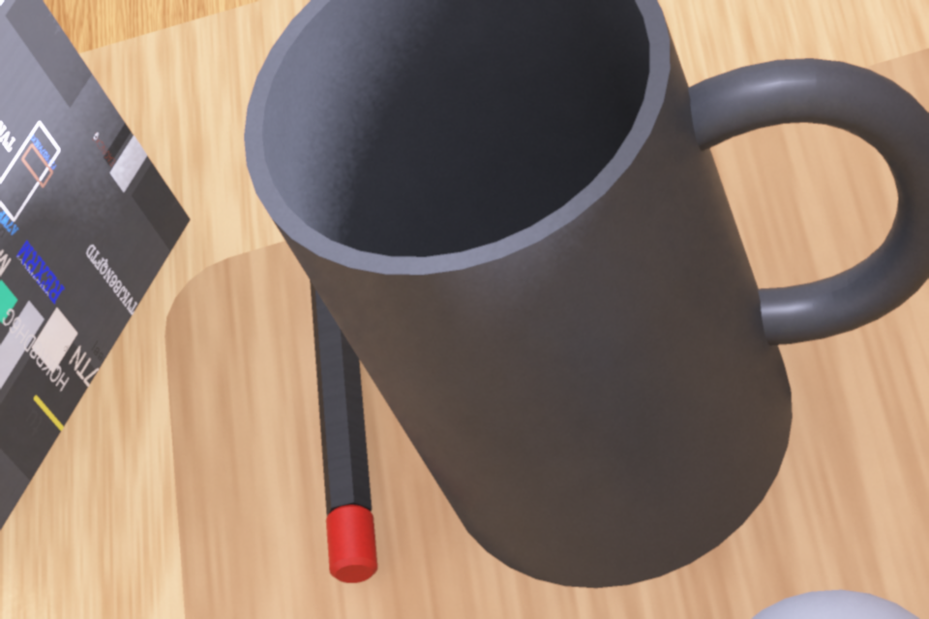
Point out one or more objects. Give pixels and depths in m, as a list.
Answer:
- mug (593, 316): 0.345 m

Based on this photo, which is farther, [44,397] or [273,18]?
[273,18]

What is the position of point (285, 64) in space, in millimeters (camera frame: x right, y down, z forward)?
(-28, -38, 362)

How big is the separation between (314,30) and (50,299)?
0.11 meters

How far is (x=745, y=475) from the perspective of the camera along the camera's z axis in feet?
1.31

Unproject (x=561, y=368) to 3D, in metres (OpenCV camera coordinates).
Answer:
(0.015, 0.009, 0.352)

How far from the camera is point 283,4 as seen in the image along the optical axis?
51.3cm

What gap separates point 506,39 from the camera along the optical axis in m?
0.38

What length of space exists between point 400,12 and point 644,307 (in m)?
0.07

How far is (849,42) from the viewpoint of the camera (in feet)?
1.51

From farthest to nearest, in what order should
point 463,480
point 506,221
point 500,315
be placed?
point 506,221 > point 463,480 > point 500,315

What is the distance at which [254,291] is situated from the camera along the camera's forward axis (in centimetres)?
47.0

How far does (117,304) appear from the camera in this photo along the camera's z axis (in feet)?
1.54

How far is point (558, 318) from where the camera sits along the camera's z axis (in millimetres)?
342

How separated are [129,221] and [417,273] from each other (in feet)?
0.49

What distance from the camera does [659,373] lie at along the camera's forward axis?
36.4cm

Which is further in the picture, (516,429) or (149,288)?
(149,288)

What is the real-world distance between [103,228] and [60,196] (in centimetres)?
1.6
